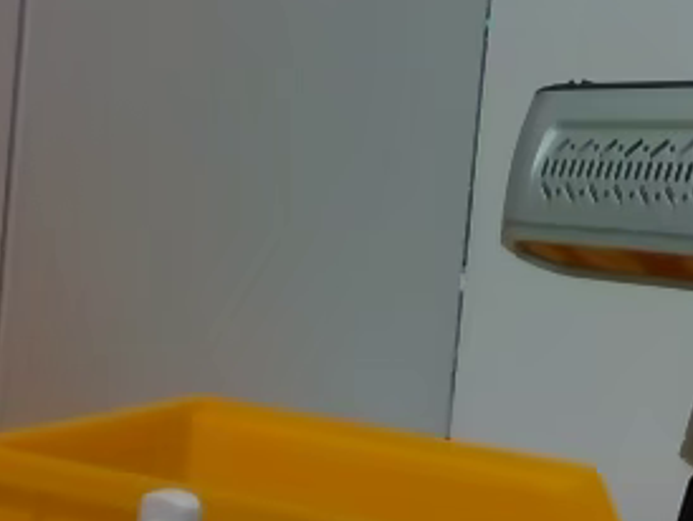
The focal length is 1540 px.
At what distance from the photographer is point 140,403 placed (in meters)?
0.694

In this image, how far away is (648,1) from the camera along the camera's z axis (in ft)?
2.953

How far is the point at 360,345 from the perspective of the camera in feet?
2.803

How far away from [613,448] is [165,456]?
369 millimetres

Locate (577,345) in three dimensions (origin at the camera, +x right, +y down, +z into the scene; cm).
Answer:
(14.0, 5.2, 92.6)

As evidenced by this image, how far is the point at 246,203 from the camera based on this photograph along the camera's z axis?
2.445ft

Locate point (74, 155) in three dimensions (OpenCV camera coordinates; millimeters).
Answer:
(-110, -43, 639)

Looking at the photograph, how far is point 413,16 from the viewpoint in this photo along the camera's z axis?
34.05 inches

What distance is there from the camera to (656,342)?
2.968 feet

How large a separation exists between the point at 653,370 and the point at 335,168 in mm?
239

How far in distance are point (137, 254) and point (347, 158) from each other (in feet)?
0.574

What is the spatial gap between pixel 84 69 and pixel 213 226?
0.381 feet

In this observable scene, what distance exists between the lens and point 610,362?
917 mm

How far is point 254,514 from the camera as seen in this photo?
19.05 inches

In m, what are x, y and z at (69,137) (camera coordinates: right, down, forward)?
(-0.111, -0.050, 0.635)

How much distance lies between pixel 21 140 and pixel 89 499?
0.163 metres

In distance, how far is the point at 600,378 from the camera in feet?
3.019
